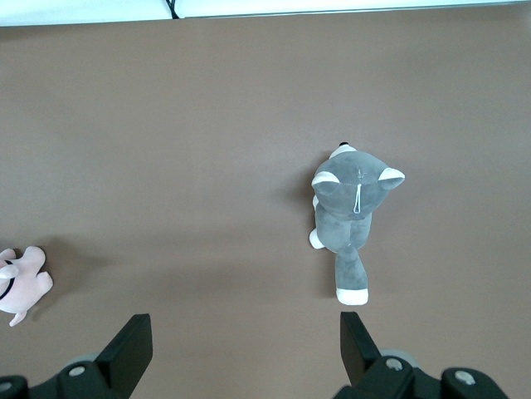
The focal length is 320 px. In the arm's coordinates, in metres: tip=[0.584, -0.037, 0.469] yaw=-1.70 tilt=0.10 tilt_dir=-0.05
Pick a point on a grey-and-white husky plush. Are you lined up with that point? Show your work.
Grey-and-white husky plush: pixel (353, 182)
Going straight down, the gripper lands at: (262, 226)
Error right in the picture ≈ 0.140 m
Error up in the picture ≈ 0.080 m
Picture right, in the arm's axes = (cos(yaw), sin(yaw)) = (cos(-1.70), sin(-1.70)) = (-0.129, -0.992)
Picture up, in the arm's axes = (-sin(yaw), cos(yaw)) = (0.992, -0.129)
Move = error right × picture right + error up × picture up = 0.140 × (-0.129, -0.992) + 0.080 × (0.992, -0.129) = (0.061, -0.149) m
New position = tip + move = (0.584, -0.037) + (0.061, -0.149) = (0.645, -0.186) m
Distance to move = √(0.061² + (-0.149)²) = 0.161 m
Lined up (within 0.02 m)? 0.161 ≥ 0.02, so no
